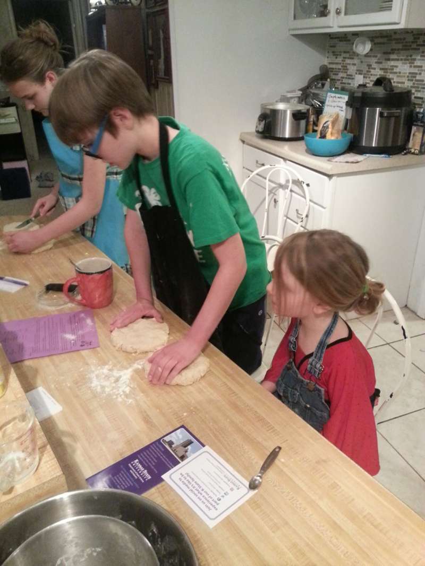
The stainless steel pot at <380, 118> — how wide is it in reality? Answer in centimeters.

32.1

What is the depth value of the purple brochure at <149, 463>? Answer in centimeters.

116.2

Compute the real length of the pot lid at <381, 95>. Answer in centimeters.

25.8

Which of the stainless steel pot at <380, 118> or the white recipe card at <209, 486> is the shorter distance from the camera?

white recipe card

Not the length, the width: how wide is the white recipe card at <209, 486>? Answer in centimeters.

9.9

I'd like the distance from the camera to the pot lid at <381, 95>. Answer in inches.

105.4

